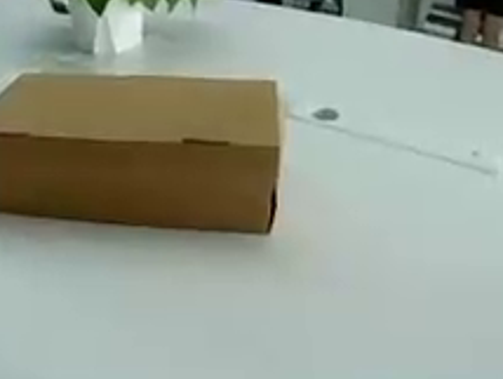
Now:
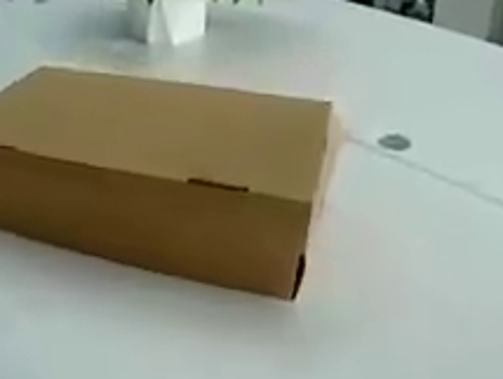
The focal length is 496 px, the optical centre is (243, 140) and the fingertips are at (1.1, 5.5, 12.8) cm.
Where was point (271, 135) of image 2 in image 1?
[235, 105]
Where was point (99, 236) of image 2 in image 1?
[96, 204]
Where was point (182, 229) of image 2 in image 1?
[168, 186]
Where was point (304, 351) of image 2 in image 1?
[284, 270]
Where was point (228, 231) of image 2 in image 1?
[209, 182]
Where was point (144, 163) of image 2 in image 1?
[138, 134]
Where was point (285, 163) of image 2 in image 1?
[253, 124]
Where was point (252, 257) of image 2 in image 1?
[231, 201]
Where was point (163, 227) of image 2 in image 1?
[151, 187]
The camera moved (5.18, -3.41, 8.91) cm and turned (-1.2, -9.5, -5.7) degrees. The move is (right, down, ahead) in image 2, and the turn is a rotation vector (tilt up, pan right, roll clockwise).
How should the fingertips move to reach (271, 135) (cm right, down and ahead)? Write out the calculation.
In image 1: (235, 105)
Lens distortion: small
With the camera's turn undone = (235, 105) rotated by (1.2, 9.5, 5.7) degrees = (322, 98)
Disparity in x = 322 - 271 = 51 px
Pixels from centre = 322 - 243 = 79 px
Depth = (focal length * move right - pixels from centre * move ahead) / disparity = (496 * 5.18 - 79 * 8.91) / 51 = (2569.28 - 703.89) / 51 = 1865.39 / 51 = 36.6 cm
Right of the camera = (x - centre x) * depth / focal length = (271 - 243) * 36.6 / 496 = 2.1 cm
Down from the camera = (y - centre y) * depth / focal length = (135 - 140) * 36.6 / 496 = -0.4 cm
From the fingertips = (right, down, depth) - fingertips = (2.1, -0.4, 36.6) - (1.1, 5.5, 12.8) = (1.0, -5.9, 23.8) cm
Would the fingertips close on that exact spot? no
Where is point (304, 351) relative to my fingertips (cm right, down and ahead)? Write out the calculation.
In image 1: (284, 270)
Lens distortion: too large to triangulate
Depth: about 30.4 cm
Right of the camera: about 4.0 cm
Down from the camera: about 13.9 cm
From the fingertips = (right, down, depth) - fingertips = (4.0, 13.9, 30.4) - (1.1, 5.5, 12.8) = (2.9, 8.4, 17.6) cm
Would the fingertips close on that exact spot? no
